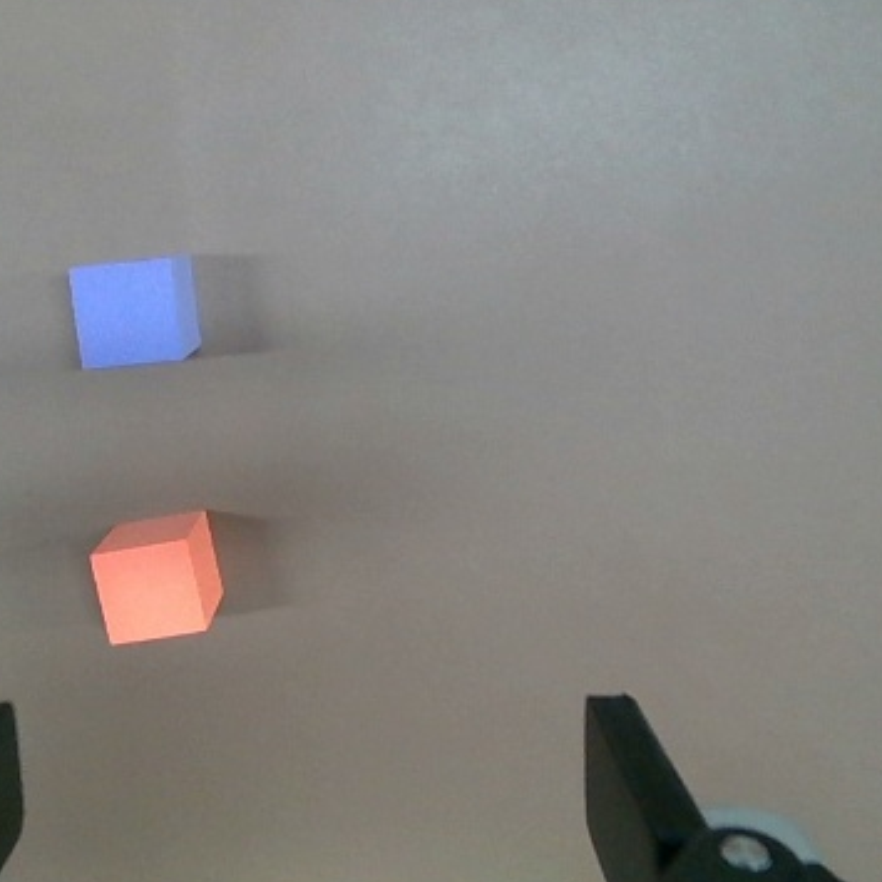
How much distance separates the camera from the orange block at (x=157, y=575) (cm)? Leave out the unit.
59.1
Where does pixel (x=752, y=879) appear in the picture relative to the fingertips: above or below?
below
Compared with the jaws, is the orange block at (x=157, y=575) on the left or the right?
left
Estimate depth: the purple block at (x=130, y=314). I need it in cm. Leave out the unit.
56.2
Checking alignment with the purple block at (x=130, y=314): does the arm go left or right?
left
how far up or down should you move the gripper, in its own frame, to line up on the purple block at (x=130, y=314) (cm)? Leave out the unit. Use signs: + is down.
-4.2
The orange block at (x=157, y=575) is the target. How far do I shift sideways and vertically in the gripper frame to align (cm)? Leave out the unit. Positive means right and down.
-11.4, 11.9
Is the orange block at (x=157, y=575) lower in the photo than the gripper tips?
no
